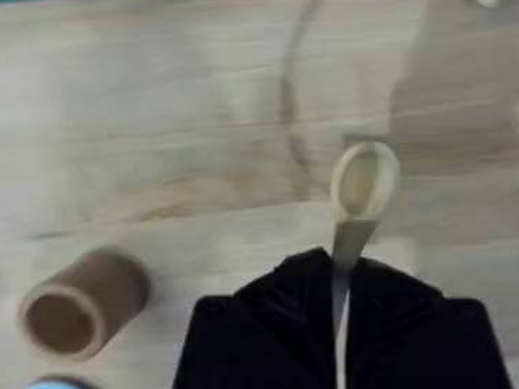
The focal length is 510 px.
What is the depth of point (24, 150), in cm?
35.4
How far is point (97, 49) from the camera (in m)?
0.331
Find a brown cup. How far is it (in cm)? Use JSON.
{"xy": [95, 300], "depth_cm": 32.4}
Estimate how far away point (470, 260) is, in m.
0.356
